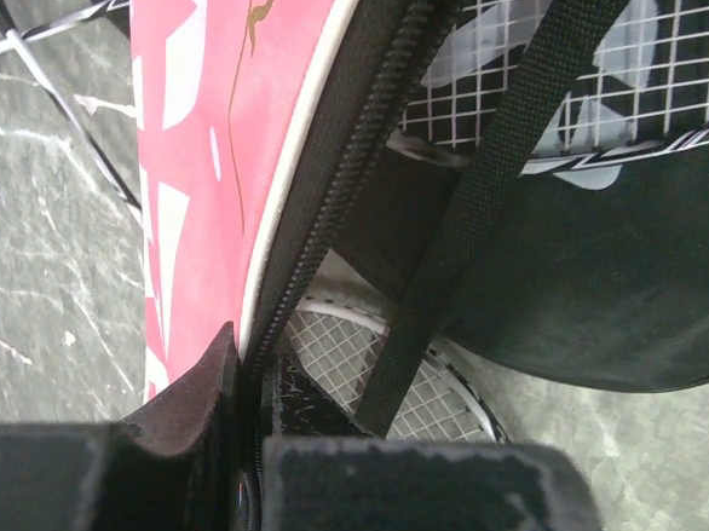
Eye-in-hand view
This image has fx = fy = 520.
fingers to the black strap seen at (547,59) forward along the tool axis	3.7 inches
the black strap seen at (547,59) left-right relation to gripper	right
